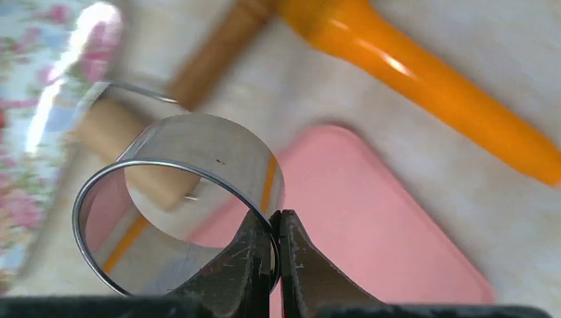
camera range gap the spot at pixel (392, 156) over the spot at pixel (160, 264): 15 cm
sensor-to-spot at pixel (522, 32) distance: 28 cm
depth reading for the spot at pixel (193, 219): 34 cm
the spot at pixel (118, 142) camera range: 30 cm
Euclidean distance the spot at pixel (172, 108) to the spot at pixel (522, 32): 27 cm
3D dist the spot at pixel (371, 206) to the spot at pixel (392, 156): 4 cm
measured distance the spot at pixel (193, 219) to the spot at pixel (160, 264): 18 cm
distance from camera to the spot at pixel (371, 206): 32 cm
